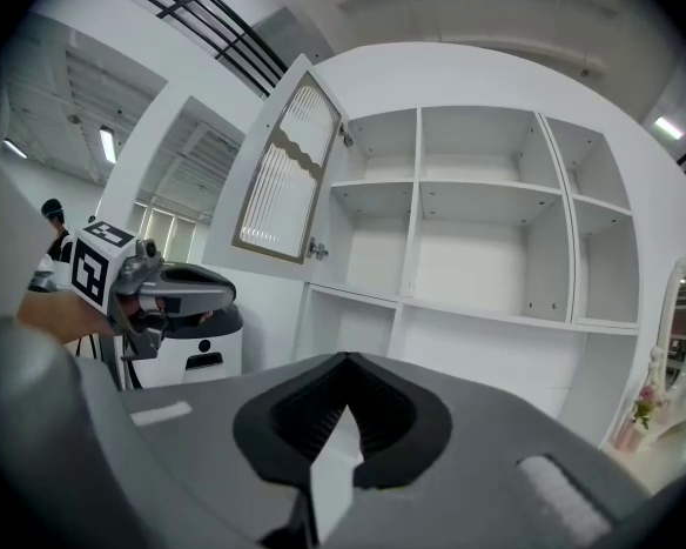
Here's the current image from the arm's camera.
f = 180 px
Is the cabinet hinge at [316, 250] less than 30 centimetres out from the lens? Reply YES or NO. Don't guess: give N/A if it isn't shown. NO
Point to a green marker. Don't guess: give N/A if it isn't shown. N/A
